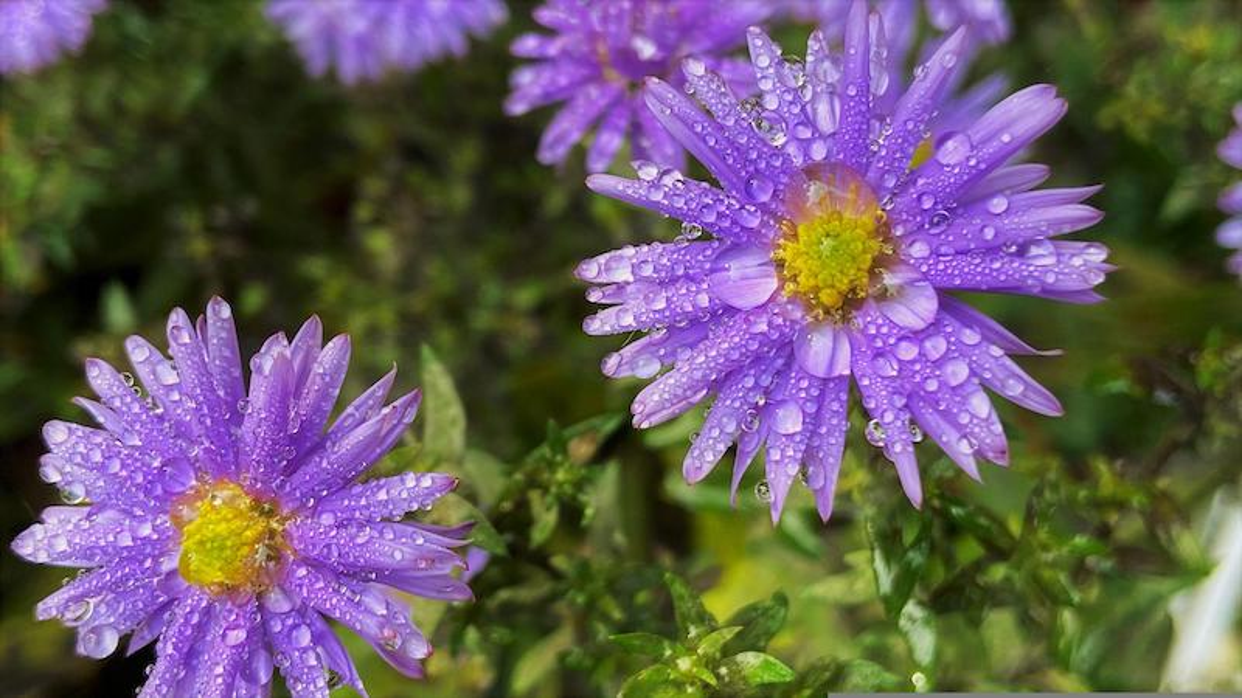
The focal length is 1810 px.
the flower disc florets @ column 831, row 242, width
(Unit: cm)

1.0 cm

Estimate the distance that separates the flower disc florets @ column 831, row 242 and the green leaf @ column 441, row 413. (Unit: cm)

3.5 cm

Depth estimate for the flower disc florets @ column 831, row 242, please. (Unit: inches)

4.6 in

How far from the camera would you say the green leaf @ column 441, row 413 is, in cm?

13.7 cm

